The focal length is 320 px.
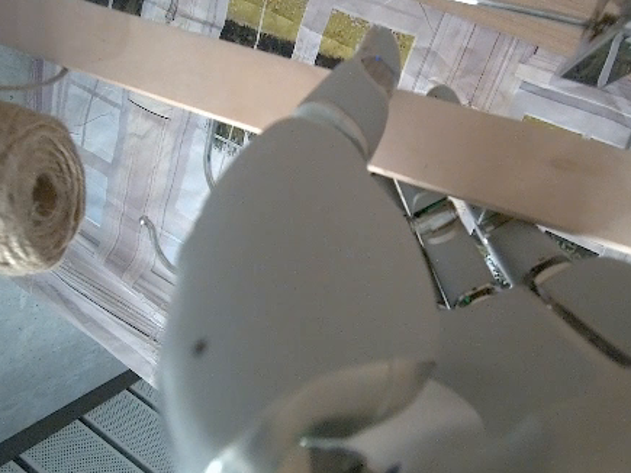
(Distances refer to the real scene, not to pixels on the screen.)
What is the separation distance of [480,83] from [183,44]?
44.0cm

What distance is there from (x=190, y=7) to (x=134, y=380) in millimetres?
1539

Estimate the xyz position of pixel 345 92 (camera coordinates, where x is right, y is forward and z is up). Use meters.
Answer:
(0.009, 0.086, 0.035)

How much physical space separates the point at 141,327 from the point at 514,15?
0.860 m

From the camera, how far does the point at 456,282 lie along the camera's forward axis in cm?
11.1

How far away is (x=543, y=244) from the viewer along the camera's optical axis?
95 millimetres

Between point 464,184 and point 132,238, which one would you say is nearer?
point 464,184

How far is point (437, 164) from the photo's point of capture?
116 millimetres

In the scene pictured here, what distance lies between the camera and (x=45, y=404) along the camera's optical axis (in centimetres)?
135.0

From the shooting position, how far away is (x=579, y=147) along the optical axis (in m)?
0.097

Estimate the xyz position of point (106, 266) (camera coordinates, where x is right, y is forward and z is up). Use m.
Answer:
(-0.454, 0.796, -0.061)

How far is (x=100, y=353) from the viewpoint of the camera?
1502mm

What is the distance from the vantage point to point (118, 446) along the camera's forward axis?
1351 millimetres

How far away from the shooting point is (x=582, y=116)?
40.0cm

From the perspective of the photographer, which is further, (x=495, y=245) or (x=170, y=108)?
(x=170, y=108)

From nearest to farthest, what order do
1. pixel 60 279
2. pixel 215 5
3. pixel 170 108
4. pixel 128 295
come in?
pixel 215 5, pixel 170 108, pixel 128 295, pixel 60 279

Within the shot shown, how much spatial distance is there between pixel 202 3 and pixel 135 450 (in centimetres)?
143.5
